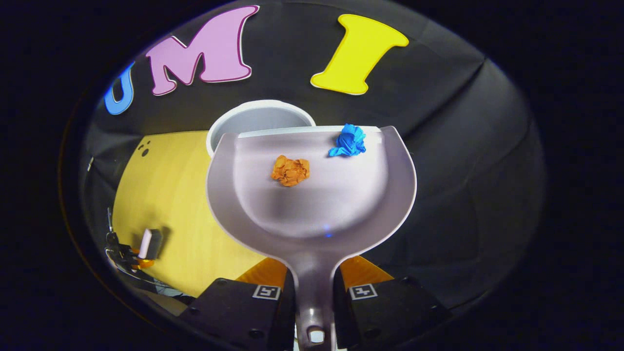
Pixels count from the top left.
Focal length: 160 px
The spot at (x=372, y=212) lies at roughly 0.151 m from the camera.
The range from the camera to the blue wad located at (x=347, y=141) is 0.166 m.
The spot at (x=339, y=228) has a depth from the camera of 0.150 m.
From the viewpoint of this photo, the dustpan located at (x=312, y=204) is 0.160 m away.
